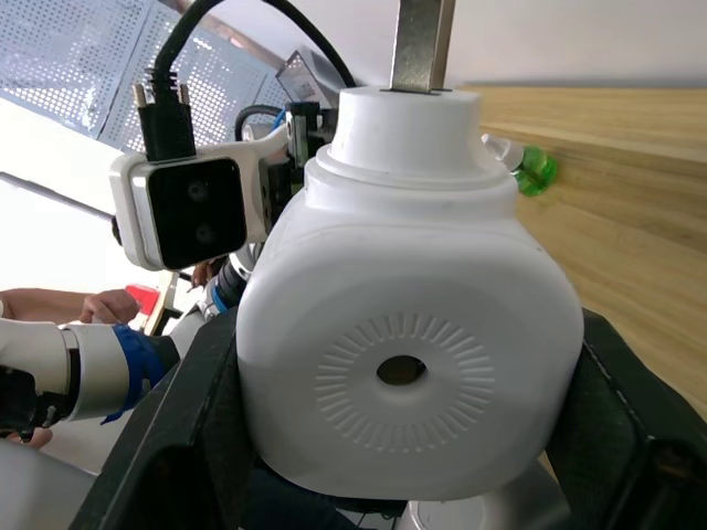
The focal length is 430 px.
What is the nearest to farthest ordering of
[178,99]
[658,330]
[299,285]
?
[299,285]
[178,99]
[658,330]

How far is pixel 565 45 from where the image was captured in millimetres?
382

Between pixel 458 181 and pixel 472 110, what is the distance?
1.1 cm

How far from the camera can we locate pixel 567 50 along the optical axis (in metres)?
0.388

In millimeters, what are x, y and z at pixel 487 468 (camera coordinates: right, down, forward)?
(24, 38, 80)

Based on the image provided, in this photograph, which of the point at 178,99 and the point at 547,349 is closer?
the point at 547,349

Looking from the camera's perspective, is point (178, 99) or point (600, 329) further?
point (178, 99)

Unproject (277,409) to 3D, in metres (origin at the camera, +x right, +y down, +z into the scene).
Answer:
(-0.013, 0.024, 0.073)

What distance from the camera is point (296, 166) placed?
19.0cm

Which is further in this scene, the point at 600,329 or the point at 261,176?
the point at 261,176

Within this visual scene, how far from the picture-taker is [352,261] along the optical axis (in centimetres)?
6.4

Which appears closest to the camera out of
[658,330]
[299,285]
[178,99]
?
[299,285]

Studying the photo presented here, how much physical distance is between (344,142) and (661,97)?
1.263ft

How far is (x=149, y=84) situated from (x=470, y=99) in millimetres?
142

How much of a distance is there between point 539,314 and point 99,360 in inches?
12.03

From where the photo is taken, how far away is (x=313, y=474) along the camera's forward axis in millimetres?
80

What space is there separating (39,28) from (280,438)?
141.9 centimetres

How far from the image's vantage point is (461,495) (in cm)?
8.4

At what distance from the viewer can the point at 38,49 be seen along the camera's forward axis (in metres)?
1.095

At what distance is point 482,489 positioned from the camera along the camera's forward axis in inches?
3.25

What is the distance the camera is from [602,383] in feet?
0.219

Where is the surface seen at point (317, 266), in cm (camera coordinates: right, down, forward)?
(-0.6, 0.0, 6.4)

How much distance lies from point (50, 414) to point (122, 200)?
0.193 m
